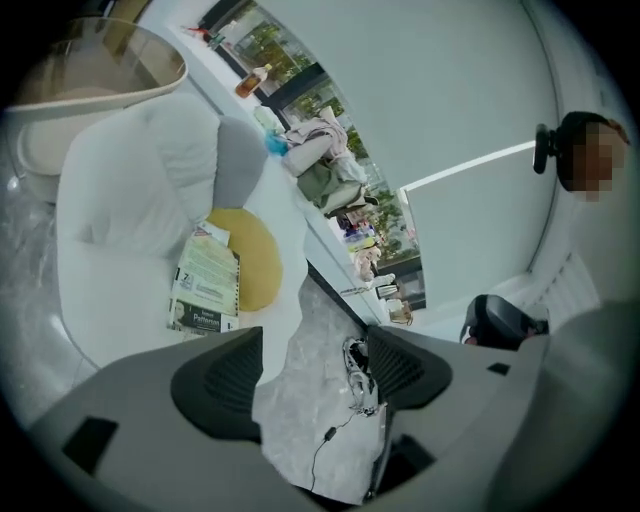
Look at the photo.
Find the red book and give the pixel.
No red book in this image.
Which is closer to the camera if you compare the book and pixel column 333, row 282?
book
